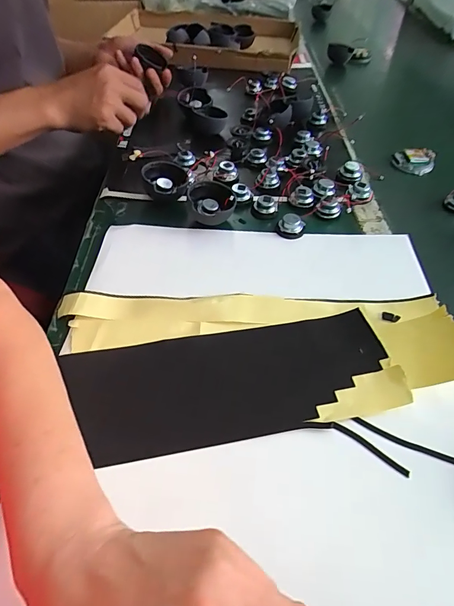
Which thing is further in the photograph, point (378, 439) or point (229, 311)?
point (229, 311)

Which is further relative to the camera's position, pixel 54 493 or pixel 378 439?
pixel 378 439

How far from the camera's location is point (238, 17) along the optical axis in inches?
40.28

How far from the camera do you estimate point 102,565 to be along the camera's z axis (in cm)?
17.9

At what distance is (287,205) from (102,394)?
0.346 m

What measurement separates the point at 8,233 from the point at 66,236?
0.092 metres

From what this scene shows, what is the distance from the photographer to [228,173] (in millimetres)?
563

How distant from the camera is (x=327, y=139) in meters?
0.644

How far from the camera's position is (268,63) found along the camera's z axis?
890 millimetres

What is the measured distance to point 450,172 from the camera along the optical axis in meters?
0.625

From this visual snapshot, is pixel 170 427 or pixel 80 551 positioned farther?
pixel 170 427

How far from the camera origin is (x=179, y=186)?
510 mm

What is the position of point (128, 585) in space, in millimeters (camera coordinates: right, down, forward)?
(-43, 123, 169)

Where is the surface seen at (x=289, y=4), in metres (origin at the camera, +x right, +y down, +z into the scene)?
(0.196, -0.933, 1.218)

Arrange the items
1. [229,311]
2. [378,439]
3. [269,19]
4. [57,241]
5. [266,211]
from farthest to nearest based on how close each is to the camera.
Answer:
[269,19]
[57,241]
[266,211]
[229,311]
[378,439]

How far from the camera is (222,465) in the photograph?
1.008 feet

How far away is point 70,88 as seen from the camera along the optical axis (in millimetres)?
517

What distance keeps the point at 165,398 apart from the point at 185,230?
23.1 centimetres

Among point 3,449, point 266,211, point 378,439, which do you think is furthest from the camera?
point 266,211

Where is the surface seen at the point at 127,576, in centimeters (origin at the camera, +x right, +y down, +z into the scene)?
(-4.4, 12.1, 17.3)

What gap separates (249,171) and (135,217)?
20.6 cm

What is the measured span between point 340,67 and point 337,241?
76.1 centimetres

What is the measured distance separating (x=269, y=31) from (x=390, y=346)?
3.450 ft
